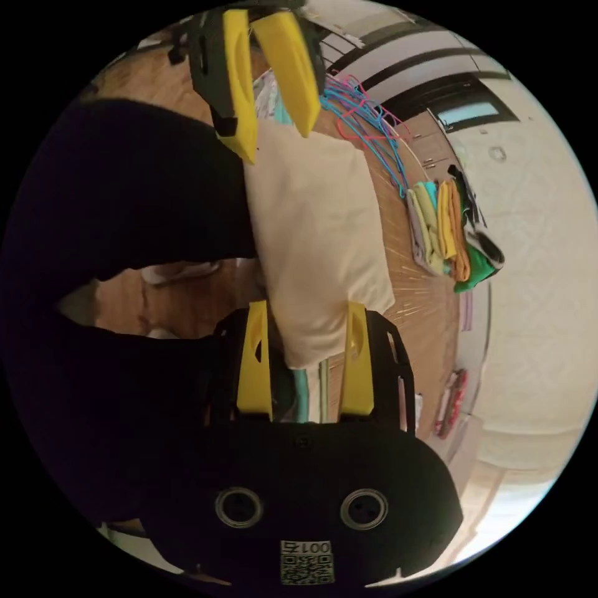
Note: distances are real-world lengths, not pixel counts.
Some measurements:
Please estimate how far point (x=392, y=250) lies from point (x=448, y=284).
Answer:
Looks like 40.9in.
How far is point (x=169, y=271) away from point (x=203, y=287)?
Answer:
Straight line: 6.8in.
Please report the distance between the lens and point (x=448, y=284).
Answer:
Maybe 39.3in.
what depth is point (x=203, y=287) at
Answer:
I'd say 28.8in.
